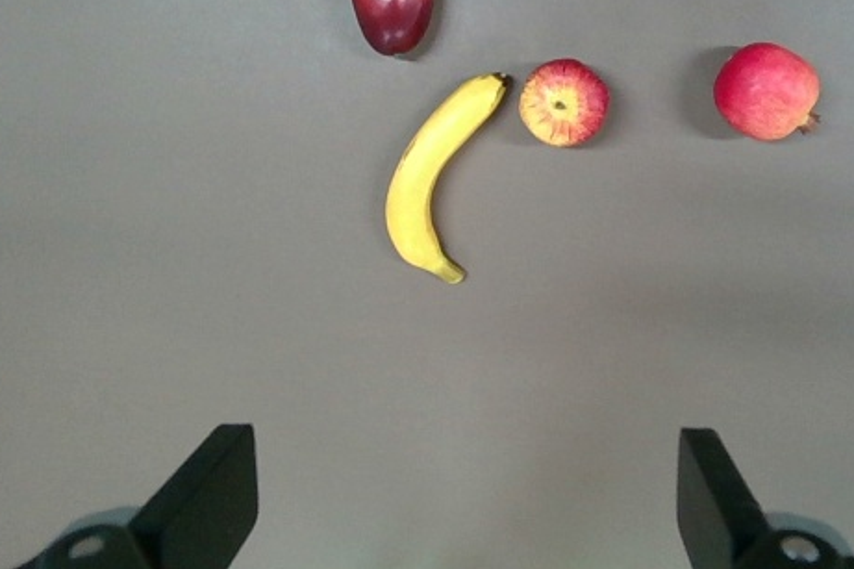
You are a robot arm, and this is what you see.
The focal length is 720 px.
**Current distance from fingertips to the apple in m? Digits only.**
0.429

